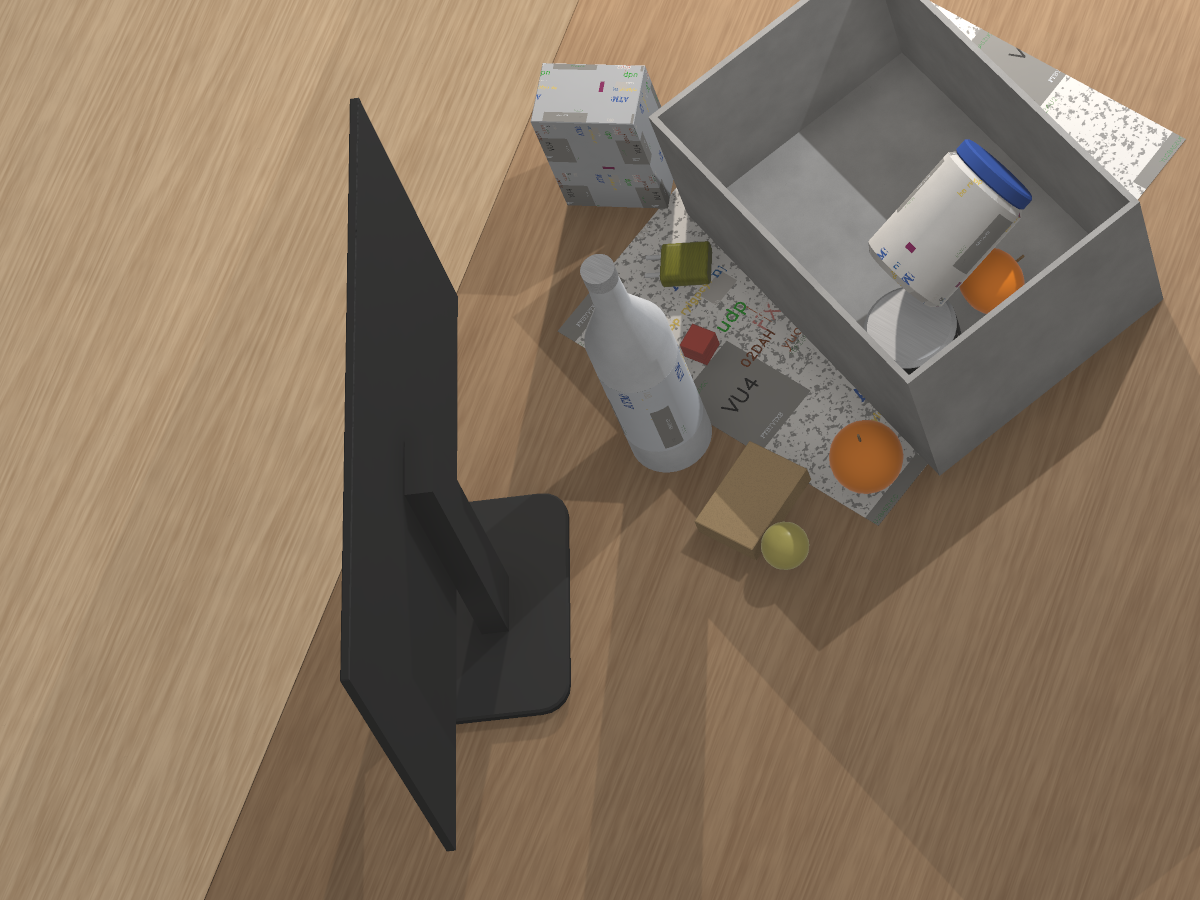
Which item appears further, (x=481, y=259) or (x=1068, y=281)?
(x=481, y=259)

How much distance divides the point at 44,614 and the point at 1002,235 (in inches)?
59.54

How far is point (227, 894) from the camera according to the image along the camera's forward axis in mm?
4236

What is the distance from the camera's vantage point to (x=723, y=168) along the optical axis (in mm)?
4440

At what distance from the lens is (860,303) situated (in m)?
4.373

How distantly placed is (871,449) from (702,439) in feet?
0.567

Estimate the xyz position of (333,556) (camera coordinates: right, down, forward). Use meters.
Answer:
(-0.294, 0.118, 5.303)

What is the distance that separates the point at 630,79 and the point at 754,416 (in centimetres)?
32.8

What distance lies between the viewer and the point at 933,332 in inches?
169.33

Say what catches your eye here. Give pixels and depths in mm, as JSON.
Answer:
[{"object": "plug", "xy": [684, 264], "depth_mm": 4417}, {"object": "cube", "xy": [699, 344], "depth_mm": 4366}]

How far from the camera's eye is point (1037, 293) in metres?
4.161

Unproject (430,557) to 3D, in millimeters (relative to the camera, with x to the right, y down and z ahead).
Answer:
(-146, 93, 4135)

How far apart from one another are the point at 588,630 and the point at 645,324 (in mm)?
299

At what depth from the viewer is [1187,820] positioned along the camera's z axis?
406.4cm

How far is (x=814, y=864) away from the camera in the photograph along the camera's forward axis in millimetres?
4122

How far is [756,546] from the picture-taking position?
4.261 m
